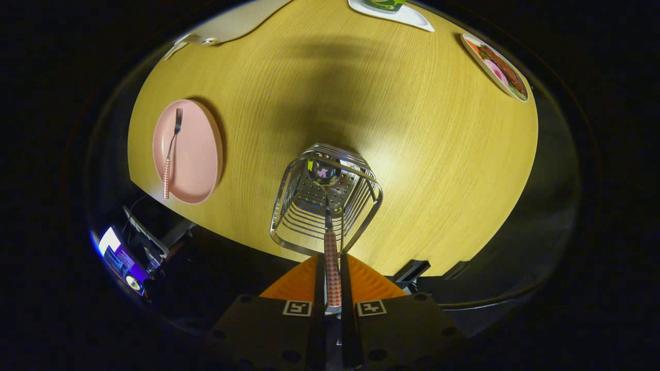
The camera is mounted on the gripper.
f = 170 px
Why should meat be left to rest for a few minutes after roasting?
Resting helps the meat hold on to its juices when it is cut.

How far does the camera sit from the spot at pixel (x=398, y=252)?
0.278 m

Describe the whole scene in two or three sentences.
A gripper with orange parts holds a utensil with a red and white checked handle over a metal wire basket at the edge of a light wooden table. A pink plate with a fork on it is to the left, and other dishes sit near the far edge. The surroundings are dark, and a lit screen can be seen at the lower left.

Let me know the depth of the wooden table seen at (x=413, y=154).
0.195 m

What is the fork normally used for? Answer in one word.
Eating

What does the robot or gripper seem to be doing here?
It seems to be putting a utensil with a checked handle into a metal wire basket, or taking it out.

